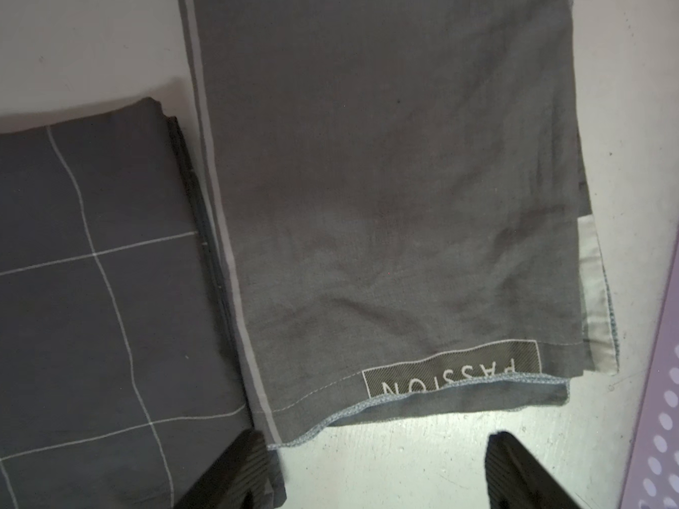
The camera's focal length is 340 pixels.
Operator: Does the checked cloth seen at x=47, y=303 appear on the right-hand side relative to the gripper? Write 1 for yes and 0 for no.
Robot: 0
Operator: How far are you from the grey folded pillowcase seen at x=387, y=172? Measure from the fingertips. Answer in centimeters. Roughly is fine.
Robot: roughly 13 cm
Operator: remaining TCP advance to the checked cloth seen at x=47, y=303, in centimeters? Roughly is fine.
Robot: roughly 9 cm
